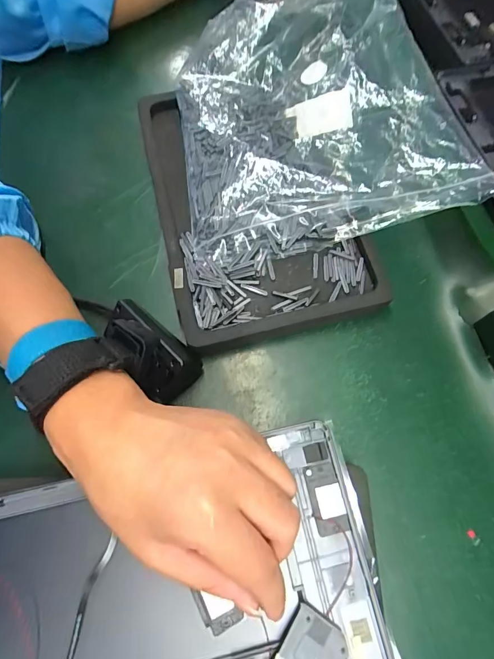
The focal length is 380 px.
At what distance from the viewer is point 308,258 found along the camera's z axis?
29.1 centimetres

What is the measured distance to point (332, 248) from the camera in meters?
0.29

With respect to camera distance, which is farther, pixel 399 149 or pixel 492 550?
pixel 399 149

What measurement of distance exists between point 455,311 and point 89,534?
0.945 feet

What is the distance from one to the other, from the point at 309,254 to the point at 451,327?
4.76 inches

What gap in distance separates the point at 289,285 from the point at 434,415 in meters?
0.14

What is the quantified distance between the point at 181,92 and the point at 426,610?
1.410ft

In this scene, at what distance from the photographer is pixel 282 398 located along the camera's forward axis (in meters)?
0.27

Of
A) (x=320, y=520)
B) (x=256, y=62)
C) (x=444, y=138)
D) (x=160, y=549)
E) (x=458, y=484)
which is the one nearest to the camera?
(x=160, y=549)

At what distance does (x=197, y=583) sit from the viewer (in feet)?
0.60

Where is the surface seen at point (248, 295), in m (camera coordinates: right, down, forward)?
(0.002, -0.025, 0.280)

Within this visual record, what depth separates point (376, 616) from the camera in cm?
20.3

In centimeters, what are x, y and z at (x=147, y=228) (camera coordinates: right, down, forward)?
(-8.6, -8.8, 32.9)

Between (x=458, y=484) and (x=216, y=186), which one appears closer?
(x=458, y=484)

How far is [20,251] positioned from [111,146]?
245mm

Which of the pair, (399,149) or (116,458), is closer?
(116,458)

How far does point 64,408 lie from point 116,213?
0.658 ft

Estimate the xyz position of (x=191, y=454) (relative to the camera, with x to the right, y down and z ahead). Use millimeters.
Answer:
(-26, 58, 178)

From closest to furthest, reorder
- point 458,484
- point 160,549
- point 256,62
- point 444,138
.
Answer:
point 160,549, point 458,484, point 444,138, point 256,62

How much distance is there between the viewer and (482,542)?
23.5 centimetres

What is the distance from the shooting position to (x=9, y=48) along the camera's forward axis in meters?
0.37

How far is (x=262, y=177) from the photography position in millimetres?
292

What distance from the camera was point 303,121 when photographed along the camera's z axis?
1.087 feet
